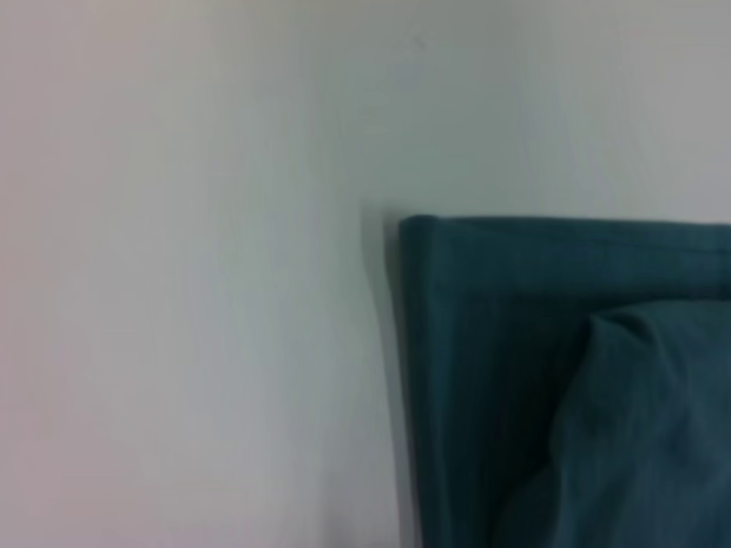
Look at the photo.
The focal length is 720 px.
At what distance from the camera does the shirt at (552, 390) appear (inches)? Depth: 9.1 in.
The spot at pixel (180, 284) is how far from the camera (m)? It's 0.173 m away.
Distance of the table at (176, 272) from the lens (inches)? Around 6.8 in.
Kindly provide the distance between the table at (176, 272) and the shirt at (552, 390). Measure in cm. About 12.6 cm apart.
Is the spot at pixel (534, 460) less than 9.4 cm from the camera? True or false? false
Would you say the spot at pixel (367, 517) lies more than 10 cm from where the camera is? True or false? true
